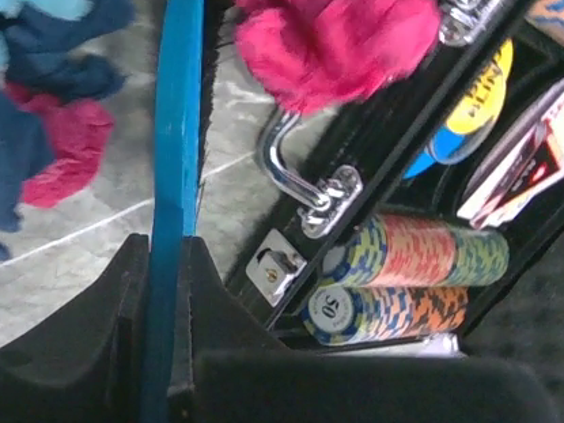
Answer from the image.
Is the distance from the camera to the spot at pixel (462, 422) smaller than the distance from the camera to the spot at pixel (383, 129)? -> yep
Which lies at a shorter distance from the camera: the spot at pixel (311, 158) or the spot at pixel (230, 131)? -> the spot at pixel (230, 131)
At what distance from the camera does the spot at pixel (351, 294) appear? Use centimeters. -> 33 cm
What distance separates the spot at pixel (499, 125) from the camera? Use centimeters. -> 33 cm
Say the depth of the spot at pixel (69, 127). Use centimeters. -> 16 cm
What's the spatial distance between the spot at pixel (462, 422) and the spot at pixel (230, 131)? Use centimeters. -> 21 cm
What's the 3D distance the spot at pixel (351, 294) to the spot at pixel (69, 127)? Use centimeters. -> 20 cm
